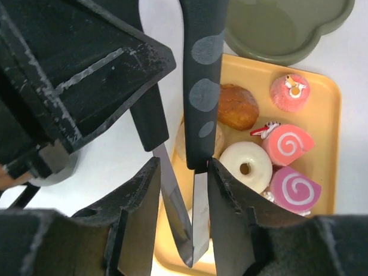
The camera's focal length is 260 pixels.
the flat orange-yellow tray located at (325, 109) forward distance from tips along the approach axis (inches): 7
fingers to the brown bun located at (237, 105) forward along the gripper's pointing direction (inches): 7
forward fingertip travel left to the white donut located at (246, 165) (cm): 9
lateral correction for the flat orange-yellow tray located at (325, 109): right
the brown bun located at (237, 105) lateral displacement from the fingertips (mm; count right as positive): 71
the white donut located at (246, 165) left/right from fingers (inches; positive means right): 3
